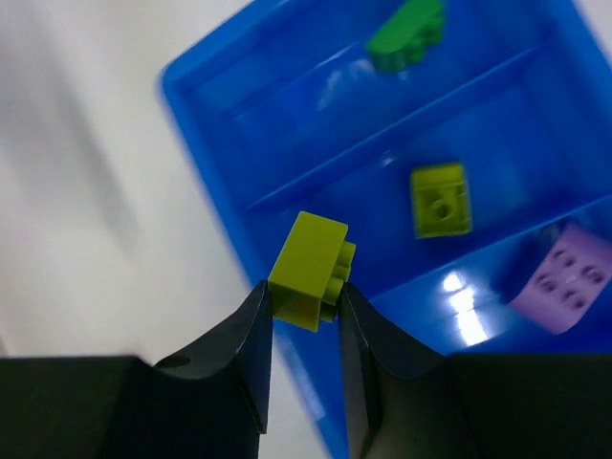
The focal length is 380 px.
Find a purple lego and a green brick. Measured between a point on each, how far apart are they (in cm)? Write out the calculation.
Purple lego: at (575, 272), depth ≈ 20.0 cm
Green brick: at (311, 270), depth ≈ 13.6 cm
Offset across the image ≈ 14.2 cm
Depth offset = 20.0 − 13.6 = 6.4 cm
Distance = √(offset across the image² + depth offset²) = √(14.2² + 6.4²) = 15.6 cm
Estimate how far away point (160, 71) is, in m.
0.312
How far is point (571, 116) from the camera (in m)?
0.191
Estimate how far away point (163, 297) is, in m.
0.320
